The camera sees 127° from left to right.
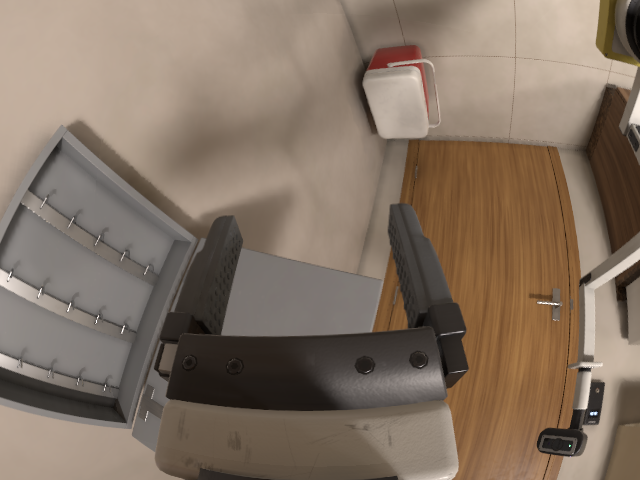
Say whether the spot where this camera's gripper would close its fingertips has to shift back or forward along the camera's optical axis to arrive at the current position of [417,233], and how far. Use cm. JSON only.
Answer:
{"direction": "back", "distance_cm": 2.4}

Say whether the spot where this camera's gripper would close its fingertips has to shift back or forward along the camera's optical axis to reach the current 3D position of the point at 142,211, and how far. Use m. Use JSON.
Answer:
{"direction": "forward", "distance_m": 0.266}

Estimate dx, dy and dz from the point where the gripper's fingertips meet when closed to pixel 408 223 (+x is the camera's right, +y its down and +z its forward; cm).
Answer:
(3.9, 0.1, -1.9)

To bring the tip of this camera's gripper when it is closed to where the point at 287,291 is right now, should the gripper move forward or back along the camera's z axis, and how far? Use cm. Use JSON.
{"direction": "forward", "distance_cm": 26.2}

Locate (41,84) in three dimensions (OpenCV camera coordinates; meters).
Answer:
(-0.397, -0.222, 0.228)

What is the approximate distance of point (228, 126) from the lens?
1.956 ft

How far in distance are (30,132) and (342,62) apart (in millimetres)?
1194

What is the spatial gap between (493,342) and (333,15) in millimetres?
1573

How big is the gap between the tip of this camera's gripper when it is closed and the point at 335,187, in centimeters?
102.7

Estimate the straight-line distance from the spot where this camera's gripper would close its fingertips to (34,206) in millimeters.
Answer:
395

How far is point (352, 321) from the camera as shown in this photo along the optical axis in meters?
0.363

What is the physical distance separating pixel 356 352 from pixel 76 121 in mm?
486

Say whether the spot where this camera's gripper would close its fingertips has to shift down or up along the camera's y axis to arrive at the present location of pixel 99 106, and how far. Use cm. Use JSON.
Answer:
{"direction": "up", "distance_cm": 20.3}

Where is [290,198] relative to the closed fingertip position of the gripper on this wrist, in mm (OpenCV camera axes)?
(-85, -116, 724)

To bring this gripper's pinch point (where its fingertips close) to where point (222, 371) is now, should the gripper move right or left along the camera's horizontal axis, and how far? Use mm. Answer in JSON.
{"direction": "left", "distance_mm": 20}

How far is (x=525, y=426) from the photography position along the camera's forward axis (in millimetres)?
785

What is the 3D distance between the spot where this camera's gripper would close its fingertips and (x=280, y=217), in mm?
697

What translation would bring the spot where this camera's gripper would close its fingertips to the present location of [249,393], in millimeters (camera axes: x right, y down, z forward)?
(-13, 43, -71)

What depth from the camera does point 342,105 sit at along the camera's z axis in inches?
44.87

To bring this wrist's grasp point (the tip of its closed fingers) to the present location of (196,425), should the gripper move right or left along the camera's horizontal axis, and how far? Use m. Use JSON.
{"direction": "left", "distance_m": 0.025}
